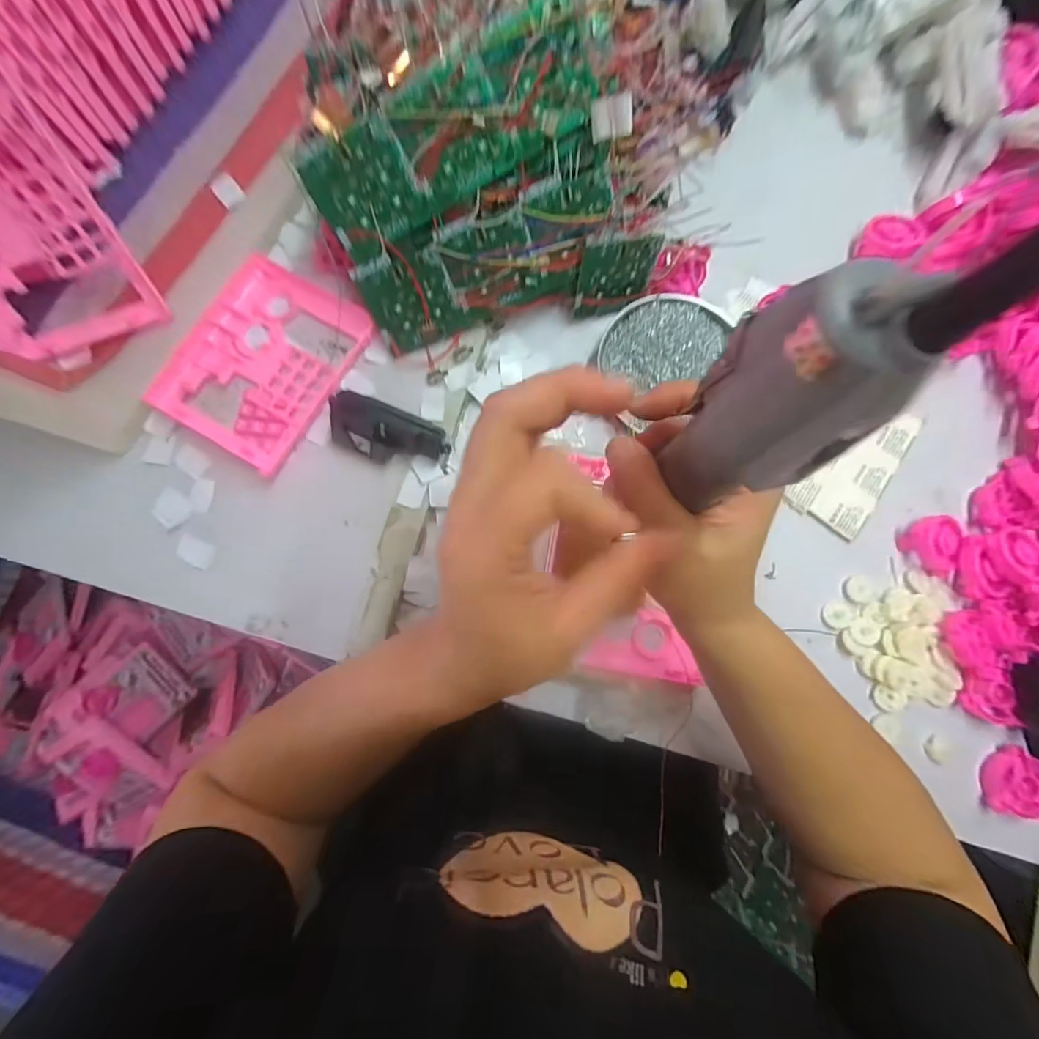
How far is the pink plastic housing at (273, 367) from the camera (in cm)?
40.1
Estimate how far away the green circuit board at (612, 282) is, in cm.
40.4
